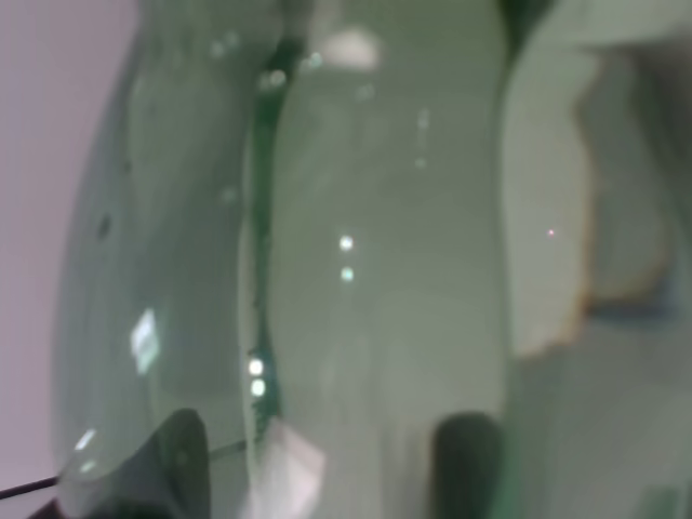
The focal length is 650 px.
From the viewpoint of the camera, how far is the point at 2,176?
0.24 metres
